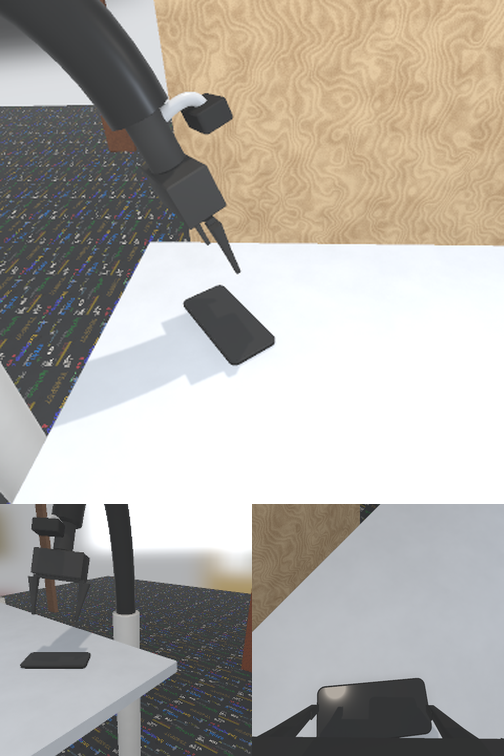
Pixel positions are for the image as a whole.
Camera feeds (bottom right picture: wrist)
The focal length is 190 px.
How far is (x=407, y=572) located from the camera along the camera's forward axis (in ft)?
1.090

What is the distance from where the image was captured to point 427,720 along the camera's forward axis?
0.245 meters

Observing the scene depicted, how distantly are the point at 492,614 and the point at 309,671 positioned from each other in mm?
308

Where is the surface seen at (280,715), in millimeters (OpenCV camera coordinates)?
(-124, 109, 239)

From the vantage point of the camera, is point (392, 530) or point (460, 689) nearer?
point (460, 689)

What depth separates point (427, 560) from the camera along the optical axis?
346 mm

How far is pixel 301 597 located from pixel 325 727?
19.2cm

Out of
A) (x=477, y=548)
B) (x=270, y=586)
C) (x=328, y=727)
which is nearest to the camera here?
(x=328, y=727)

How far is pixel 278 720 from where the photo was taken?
0.237 meters

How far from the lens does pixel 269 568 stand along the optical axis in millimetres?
626

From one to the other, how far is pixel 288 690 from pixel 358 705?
95mm

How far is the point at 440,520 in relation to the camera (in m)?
0.384

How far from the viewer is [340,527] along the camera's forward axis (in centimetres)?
83.4

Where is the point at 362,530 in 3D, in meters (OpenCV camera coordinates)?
(-0.030, -0.191, 0.357)

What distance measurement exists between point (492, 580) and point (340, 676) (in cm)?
31.6

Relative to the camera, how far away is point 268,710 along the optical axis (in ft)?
0.785

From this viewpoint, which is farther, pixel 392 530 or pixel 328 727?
pixel 392 530
